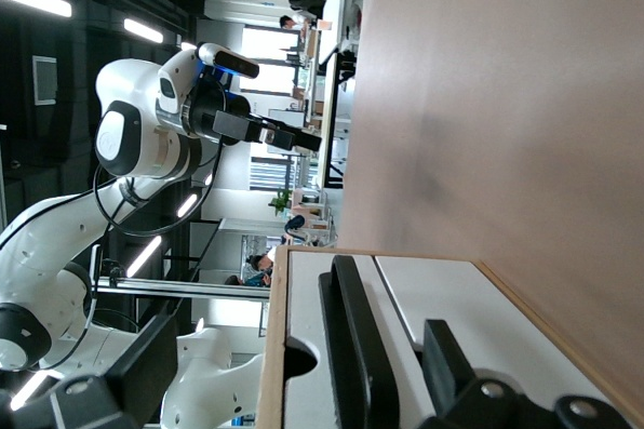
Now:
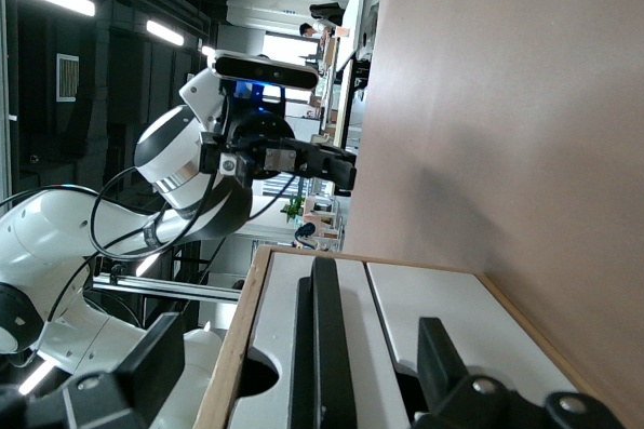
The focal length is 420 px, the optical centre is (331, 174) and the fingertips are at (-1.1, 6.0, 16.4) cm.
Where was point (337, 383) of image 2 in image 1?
[378, 359]
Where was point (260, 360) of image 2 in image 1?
[298, 347]
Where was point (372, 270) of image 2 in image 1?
[380, 263]
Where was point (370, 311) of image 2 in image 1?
[384, 300]
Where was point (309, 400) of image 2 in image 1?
[353, 374]
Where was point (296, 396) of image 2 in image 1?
[338, 372]
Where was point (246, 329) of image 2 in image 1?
[282, 321]
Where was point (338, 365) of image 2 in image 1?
[375, 346]
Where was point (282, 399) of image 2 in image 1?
[325, 376]
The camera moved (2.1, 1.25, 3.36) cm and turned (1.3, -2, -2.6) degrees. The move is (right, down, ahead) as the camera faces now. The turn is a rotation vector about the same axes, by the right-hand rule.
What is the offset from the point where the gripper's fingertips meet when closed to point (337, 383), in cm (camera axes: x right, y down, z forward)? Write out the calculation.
In image 1: (378, 359)
Lens distortion: small
With the camera's turn undone = (378, 359) rotated by (-1.3, 2, 2.6) degrees = (385, 374)
Disparity in x = 385 - 337 = 48 px
Pixels from centre = 385 - 331 = 54 px
Depth = (focal length * move right - pixels from centre * move ahead) / disparity = (420 * 2.1 - 54 * 3.36) / 48 = (882 - 181.44) / 48 = 700.56 / 48 = 14.6 cm
Right of the camera = (x - centre x) * depth / focal length = (337 - 331) * 14.6 / 420 = 0.2 cm
Down from the camera = (y - centre y) * depth / focal length = (383 - 174) * 14.6 / 420 = 7.3 cm
From the fingertips = (right, down, depth) - fingertips = (0.2, 7.3, 14.6) - (-1.1, 6.0, 16.4) = (1.3, 1.3, -1.8) cm
Between the fingers? maybe
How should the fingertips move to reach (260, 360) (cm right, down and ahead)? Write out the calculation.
In image 1: (298, 347)
Lens distortion: small
With the camera's turn undone = (298, 347) rotated by (-1.3, 2, 2.6) degrees = (304, 356)
Disparity in x = 304 - 260 = 44 px
Pixels from centre = 304 - 331 = -27 px
Depth = (focal length * move right - pixels from centre * move ahead) / disparity = (420 * 2.1 - (-27) * 3.36) / 44 = (882 - (-90.72)) / 44 = 972.72 / 44 = 22.1 cm
Right of the camera = (x - centre x) * depth / focal length = (260 - 331) * 22.1 / 420 = -3.7 cm
Down from the camera = (y - centre y) * depth / focal length = (360 - 174) * 22.1 / 420 = 9.8 cm
From the fingertips = (right, down, depth) - fingertips = (-3.7, 9.8, 22.1) - (-1.1, 6.0, 16.4) = (-2.6, 3.8, 5.7) cm
Between the fingers? no
